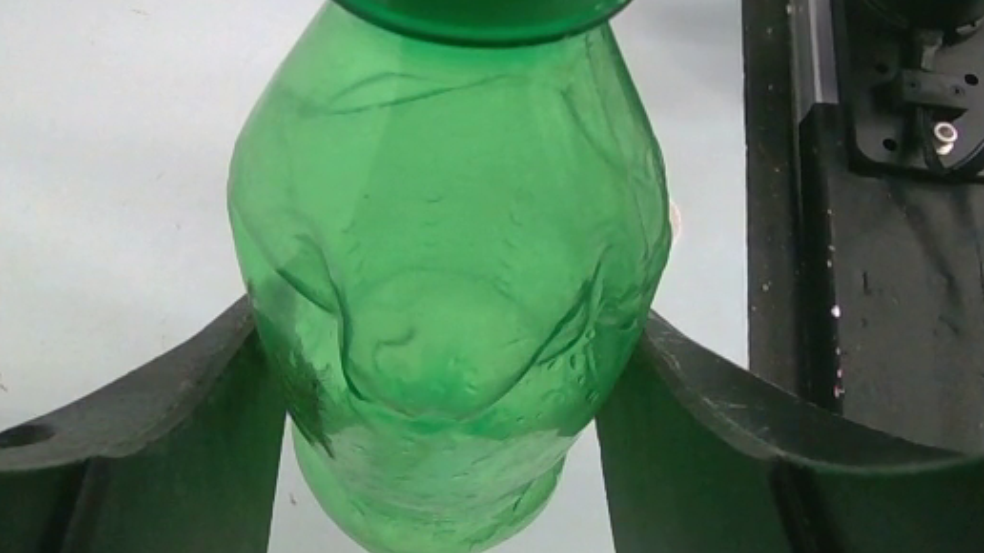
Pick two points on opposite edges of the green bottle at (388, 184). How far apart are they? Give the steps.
Real size ≈ 5.8 cm
Edges: (238, 148), (666, 252)
Size in pixels = √((666 − 238)² + (252 − 148)²) = 440 px
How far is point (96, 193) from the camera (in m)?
0.315
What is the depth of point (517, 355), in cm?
8.7
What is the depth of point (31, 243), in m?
0.306
